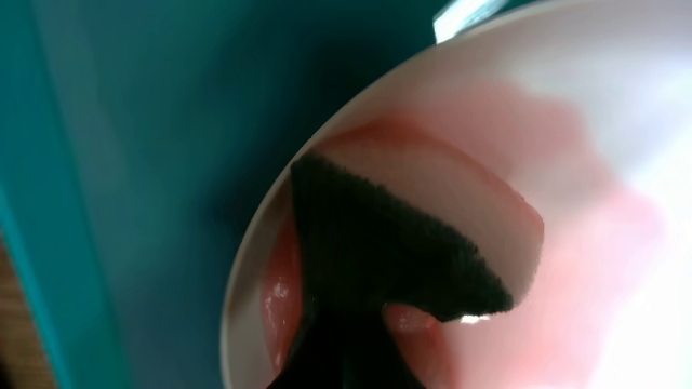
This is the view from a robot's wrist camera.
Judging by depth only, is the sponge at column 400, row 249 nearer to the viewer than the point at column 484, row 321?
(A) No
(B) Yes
(B)
